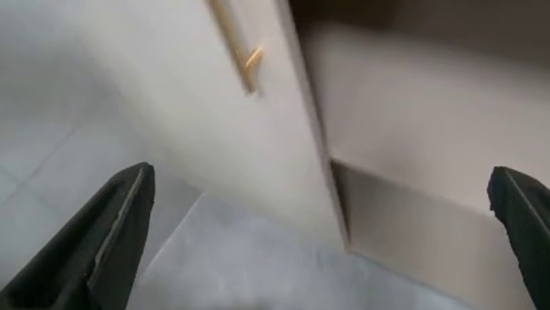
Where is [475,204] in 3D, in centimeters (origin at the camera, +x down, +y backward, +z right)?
(5.6, -48.4, 22.4)

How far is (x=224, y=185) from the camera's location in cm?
86.5

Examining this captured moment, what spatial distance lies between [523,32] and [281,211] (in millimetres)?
470

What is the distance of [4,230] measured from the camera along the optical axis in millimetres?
736

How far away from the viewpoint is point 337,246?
2.594 feet

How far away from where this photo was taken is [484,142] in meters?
0.529

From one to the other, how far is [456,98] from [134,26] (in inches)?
15.86

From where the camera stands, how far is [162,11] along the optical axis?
0.448m

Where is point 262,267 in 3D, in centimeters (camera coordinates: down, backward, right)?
(24.4, -94.5, -2.8)

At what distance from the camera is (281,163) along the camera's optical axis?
621 millimetres

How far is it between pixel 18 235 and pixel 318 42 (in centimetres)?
59.4

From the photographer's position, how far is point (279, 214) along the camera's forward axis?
825 millimetres

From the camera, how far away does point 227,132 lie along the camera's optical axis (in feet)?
2.042

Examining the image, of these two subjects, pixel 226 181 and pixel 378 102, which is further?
pixel 226 181

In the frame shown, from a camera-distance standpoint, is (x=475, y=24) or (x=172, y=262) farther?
(x=172, y=262)

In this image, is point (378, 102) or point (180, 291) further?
point (180, 291)

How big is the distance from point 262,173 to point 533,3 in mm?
464

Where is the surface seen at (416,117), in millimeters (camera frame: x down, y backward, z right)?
(-48, -572, 183)

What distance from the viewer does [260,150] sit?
24.43 inches

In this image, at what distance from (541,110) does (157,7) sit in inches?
17.98

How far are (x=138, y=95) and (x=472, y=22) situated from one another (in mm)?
508
